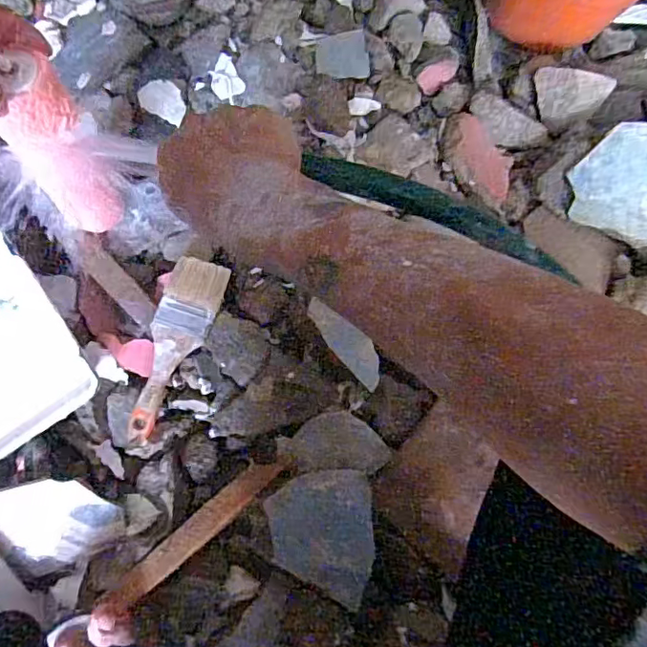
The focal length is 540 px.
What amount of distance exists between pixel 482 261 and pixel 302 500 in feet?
1.277

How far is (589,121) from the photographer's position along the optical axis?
0.656 metres

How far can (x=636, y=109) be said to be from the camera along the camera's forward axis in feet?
2.309

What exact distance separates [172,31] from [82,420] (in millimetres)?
480

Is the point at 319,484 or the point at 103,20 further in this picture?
the point at 103,20

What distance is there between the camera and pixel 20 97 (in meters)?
0.376

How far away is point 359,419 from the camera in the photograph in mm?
592

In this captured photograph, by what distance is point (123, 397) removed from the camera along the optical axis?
1.910ft

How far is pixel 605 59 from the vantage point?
27.96 inches

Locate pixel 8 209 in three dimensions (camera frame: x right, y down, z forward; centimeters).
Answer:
(-29.8, -10.7, 48.4)

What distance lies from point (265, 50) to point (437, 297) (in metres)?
0.565

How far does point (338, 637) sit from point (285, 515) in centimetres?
11.4

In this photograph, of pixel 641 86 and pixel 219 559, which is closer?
pixel 219 559

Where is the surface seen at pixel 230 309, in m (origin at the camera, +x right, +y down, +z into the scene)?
(-0.100, -0.016, 0.575)

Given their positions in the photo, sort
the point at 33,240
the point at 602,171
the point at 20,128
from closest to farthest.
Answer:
the point at 20,128 < the point at 33,240 < the point at 602,171

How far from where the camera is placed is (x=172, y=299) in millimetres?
565

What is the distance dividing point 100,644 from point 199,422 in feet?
0.680

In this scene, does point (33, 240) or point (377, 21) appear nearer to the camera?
point (33, 240)

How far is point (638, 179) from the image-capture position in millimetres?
622

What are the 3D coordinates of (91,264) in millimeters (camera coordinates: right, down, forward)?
(-252, -64, 566)

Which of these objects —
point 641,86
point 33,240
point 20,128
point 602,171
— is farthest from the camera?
point 641,86

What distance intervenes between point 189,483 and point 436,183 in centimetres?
44.0

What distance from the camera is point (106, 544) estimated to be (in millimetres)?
544
